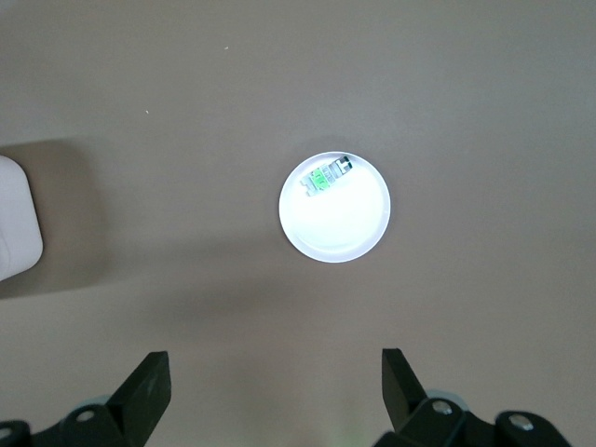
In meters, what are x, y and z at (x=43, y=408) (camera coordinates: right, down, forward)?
(-0.477, 0.341, 0.663)

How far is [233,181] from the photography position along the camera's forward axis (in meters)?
0.61

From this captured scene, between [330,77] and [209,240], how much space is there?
33.9 cm

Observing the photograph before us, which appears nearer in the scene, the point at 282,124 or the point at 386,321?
the point at 282,124

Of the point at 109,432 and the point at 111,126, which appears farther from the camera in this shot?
the point at 111,126

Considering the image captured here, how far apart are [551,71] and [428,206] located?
0.29m

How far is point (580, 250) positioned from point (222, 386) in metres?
0.68

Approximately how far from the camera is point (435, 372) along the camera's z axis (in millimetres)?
652

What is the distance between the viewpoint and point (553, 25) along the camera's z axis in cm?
57.3

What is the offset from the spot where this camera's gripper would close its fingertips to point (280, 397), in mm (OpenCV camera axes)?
(-25, 257, 496)

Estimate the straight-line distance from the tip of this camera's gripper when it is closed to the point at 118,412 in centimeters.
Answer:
6.9

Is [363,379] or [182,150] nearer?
[182,150]

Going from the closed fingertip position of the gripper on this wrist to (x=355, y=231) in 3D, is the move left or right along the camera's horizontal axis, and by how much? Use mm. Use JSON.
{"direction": "right", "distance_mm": 105}

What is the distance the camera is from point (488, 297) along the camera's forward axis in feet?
2.08

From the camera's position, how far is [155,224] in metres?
0.62

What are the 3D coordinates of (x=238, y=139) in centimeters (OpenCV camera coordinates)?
(-10.2, -14.3, 59.9)

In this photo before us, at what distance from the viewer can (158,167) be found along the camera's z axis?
1.985 ft

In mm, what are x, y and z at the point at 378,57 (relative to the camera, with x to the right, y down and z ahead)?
(127, -272, 580)

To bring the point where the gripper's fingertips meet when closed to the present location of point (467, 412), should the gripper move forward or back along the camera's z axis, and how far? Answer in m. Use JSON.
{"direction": "back", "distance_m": 0.060}

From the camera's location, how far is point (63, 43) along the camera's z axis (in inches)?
22.77

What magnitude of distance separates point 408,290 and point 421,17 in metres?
0.45

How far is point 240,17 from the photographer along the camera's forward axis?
0.57 metres

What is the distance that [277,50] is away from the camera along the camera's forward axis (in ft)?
1.90

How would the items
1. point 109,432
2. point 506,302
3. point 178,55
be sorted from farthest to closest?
1. point 506,302
2. point 178,55
3. point 109,432

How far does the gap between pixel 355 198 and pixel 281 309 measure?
233 mm

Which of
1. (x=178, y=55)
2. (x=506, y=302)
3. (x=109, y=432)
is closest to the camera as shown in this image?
(x=109, y=432)

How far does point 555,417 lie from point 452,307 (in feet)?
0.97
